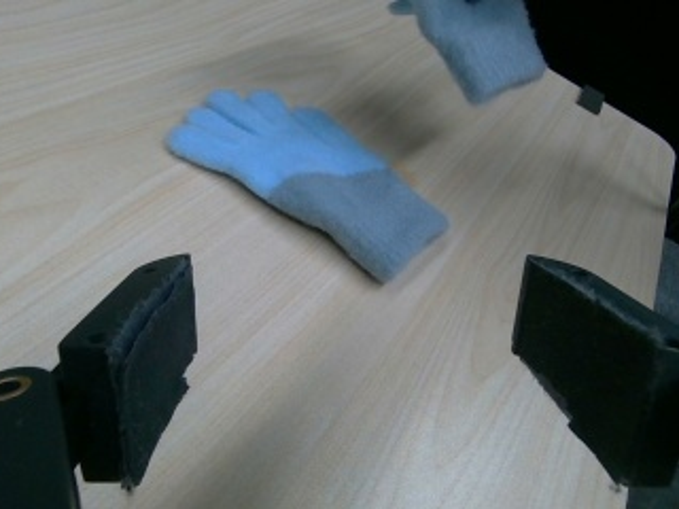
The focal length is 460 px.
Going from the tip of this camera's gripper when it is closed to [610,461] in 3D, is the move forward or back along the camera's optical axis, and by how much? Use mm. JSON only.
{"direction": "back", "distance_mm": 37}

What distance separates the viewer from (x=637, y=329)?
0.235ft

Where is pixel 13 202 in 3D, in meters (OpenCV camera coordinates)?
(-0.124, -0.020, 0.169)

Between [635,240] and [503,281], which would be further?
[635,240]

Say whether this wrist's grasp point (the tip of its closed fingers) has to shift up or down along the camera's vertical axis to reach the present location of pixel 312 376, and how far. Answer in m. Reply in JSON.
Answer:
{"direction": "down", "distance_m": 0.036}

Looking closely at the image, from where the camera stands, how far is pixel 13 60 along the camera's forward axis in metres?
0.21

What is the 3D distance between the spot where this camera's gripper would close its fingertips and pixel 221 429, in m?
0.07

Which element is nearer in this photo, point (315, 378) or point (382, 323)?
point (315, 378)

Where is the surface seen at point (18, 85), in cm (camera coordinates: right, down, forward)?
(-15.0, -7.9, 20.5)

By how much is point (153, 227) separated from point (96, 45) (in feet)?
0.43

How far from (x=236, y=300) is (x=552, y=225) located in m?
0.19

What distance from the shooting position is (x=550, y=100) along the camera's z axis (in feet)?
1.25

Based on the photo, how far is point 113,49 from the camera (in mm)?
244

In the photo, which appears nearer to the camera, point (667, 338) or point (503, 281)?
point (667, 338)

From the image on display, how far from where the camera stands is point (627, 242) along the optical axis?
28.8cm

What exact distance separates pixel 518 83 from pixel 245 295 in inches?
5.95

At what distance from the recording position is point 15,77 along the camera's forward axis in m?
0.21

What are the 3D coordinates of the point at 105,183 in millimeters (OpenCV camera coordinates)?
(-99, -30, 188)

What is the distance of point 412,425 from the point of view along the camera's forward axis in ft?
0.55

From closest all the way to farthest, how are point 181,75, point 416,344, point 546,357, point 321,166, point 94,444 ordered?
point 94,444
point 546,357
point 416,344
point 321,166
point 181,75

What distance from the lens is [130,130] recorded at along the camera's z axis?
212 millimetres

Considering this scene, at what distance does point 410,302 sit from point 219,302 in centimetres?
8.2

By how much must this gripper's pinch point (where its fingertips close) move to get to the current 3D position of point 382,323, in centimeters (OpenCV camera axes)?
(1.4, 2.1, 7.7)

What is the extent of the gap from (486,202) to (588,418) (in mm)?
199

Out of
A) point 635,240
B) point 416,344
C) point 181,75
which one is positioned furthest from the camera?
point 635,240

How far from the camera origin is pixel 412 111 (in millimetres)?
304
